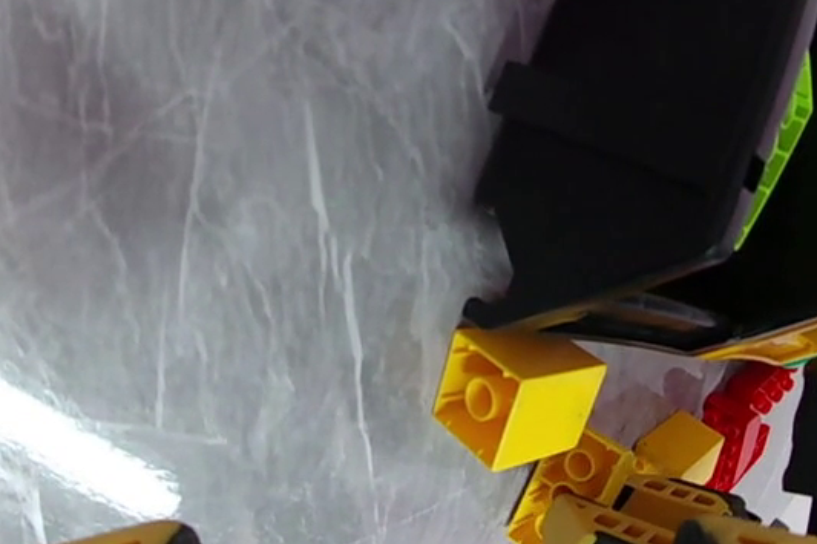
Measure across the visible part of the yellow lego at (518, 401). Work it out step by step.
Physical size ≈ 4.8 cm
Opposite edges: (441, 380), (586, 420)
Size in the image = √((586 - 441)² + (420 - 380)²) = 150 px
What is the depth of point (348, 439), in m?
0.183
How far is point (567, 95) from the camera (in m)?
0.144
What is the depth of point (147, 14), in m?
0.111
